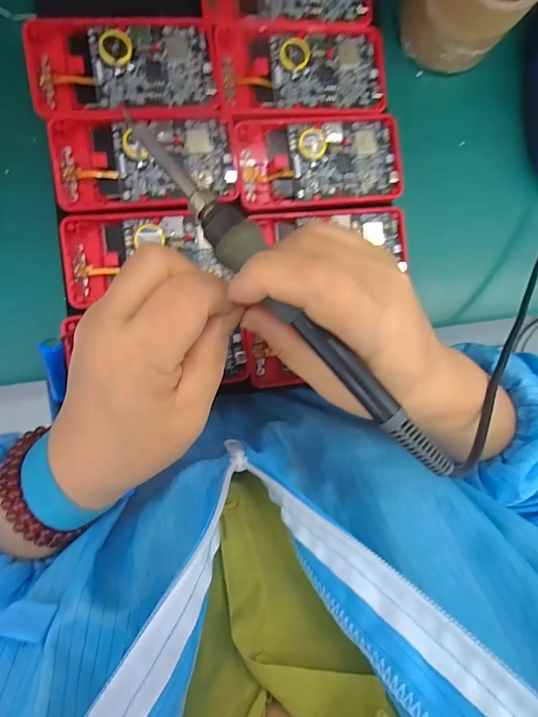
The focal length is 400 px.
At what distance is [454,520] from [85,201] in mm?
302

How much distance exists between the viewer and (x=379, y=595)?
6.18 inches

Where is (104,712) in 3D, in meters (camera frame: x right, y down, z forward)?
(-0.052, 0.112, 0.126)

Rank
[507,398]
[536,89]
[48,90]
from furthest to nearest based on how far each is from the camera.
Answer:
[536,89] > [48,90] > [507,398]

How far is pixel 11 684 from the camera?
0.517ft

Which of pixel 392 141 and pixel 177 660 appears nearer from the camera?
pixel 177 660

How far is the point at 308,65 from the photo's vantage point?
0.292m

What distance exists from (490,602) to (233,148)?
0.306m

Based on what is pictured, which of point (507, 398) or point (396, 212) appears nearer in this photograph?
point (507, 398)

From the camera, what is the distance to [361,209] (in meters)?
0.301

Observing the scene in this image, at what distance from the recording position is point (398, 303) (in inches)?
6.65

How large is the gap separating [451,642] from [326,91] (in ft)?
1.103

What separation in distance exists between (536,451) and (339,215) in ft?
0.658

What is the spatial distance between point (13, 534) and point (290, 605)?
13.5cm

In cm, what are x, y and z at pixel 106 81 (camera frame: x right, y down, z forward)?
(-11.1, -18.9, 27.2)

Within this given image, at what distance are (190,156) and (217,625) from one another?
28.8cm

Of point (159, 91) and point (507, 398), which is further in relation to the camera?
point (159, 91)

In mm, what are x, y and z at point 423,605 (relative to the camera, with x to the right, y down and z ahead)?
(58, 93, 150)

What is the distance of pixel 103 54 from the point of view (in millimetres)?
269

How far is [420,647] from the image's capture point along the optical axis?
14.4 centimetres

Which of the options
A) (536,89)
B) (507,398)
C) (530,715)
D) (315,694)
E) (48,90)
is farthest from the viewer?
(536,89)

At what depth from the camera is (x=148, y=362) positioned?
0.155 meters

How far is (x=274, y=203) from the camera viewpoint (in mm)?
295
